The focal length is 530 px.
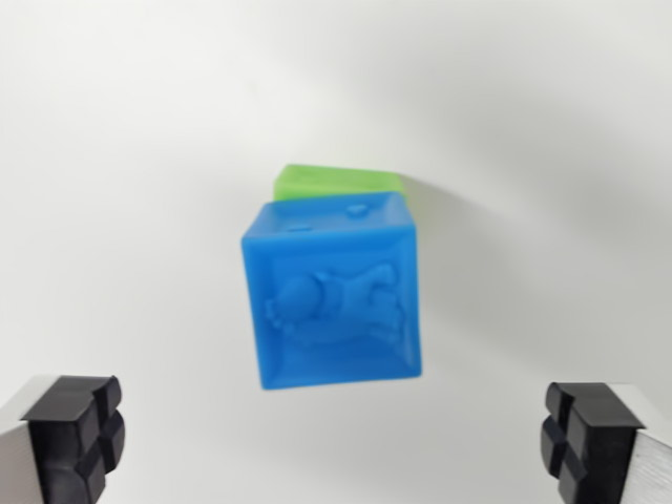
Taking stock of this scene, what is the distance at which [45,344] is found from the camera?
0.948ft

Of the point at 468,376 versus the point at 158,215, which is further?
the point at 468,376

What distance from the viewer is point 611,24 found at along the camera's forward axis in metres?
0.242

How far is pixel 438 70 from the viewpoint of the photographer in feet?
0.815

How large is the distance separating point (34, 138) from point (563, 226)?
0.263 metres

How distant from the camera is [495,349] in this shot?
0.288 metres

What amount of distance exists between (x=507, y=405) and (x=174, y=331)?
0.615 feet

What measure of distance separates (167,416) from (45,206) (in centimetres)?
13.0

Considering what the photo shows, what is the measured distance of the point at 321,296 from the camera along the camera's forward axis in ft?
0.560

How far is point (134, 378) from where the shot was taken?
0.966 ft

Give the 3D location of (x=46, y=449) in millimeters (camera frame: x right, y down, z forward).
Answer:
(-50, 33, 90)

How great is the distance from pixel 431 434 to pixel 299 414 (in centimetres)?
7.5

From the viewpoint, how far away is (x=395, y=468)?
31.0cm

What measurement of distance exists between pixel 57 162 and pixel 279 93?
0.114 m

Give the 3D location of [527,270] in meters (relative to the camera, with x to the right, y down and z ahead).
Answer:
(0.095, 0.008, 0.275)

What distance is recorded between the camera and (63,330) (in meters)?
0.286

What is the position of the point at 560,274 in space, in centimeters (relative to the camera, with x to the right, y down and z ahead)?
(11.1, 1.1, 27.6)

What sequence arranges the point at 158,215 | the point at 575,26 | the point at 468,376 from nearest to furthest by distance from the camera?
the point at 575,26
the point at 158,215
the point at 468,376

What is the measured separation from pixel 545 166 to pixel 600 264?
0.196 ft

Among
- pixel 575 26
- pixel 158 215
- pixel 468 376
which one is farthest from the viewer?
pixel 468 376

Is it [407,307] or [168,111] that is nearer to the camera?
[407,307]

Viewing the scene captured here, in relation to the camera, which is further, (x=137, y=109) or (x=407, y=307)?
(x=137, y=109)

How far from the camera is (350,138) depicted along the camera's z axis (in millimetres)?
257
